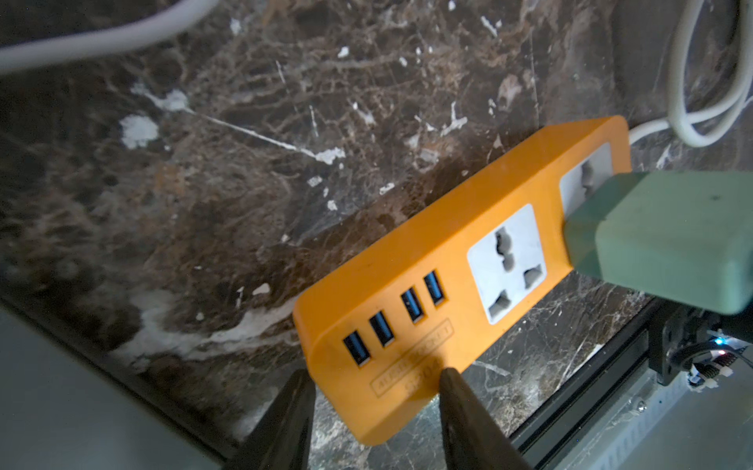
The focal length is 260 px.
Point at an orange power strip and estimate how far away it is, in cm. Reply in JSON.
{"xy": [406, 314], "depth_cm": 8.5}
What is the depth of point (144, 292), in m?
0.083
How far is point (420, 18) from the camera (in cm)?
10.3
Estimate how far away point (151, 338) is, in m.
0.086
